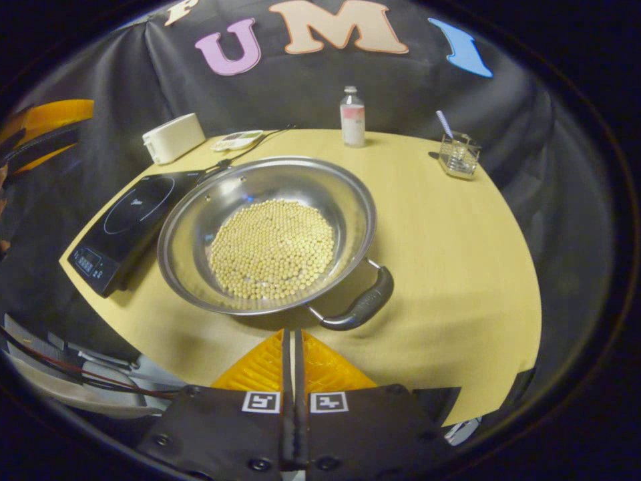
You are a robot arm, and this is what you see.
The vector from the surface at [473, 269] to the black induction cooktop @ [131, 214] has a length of 24.5 inches.
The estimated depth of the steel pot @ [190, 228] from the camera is 10.9 inches.
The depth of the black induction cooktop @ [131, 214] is 12.1 inches.
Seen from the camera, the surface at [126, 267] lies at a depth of 9.3 inches.
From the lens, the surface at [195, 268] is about 9.6 inches away.
